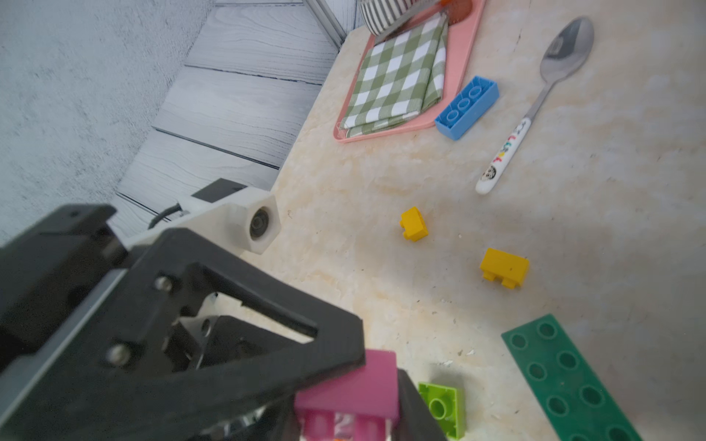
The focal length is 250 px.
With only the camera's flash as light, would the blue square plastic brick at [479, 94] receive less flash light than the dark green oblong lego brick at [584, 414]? Yes.
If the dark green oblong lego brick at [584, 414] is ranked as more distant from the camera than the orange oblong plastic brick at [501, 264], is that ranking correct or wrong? Wrong.
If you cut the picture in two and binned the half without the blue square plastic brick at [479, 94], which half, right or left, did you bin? Left.
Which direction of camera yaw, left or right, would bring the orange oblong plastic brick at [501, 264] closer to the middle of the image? Right.
